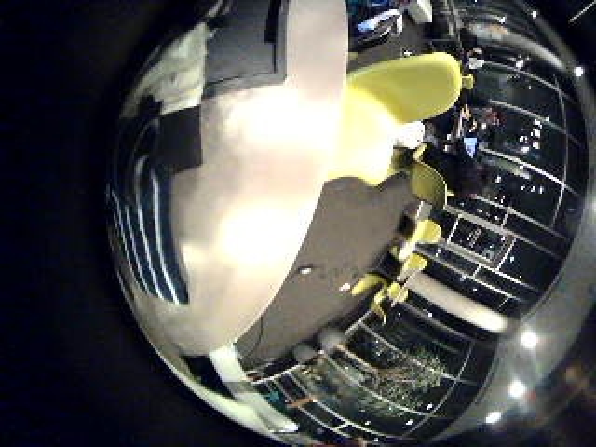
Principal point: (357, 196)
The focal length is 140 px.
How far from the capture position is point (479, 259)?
241.0 cm

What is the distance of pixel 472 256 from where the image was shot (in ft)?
8.359

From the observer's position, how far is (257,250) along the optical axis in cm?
14.9

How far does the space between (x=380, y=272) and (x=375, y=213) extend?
1.588m

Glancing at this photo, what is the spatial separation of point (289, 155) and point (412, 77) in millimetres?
515

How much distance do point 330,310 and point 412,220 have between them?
2.170 meters

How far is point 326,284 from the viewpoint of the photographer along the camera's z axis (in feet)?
5.274

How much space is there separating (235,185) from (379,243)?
2.386 m

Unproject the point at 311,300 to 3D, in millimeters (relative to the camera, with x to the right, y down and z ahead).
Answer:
(-594, 1353, 1506)

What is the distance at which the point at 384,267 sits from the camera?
9.430 feet

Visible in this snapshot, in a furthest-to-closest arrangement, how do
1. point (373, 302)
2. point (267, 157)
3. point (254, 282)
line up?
point (373, 302) > point (254, 282) > point (267, 157)

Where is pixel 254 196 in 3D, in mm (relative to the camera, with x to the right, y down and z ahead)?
(-113, 0, 132)

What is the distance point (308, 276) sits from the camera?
4.339 ft

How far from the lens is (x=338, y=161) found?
0.569 metres

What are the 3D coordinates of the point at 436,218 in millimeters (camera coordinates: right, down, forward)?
(2673, 743, 4315)

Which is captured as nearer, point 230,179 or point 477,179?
point 230,179

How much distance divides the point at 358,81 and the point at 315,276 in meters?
1.723

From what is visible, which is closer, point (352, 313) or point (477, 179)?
point (477, 179)

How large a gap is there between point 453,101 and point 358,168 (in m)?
0.555

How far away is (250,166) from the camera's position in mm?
120

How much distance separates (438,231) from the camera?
242.9 cm

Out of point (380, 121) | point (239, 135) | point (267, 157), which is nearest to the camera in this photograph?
point (239, 135)

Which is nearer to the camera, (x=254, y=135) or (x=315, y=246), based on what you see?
(x=254, y=135)
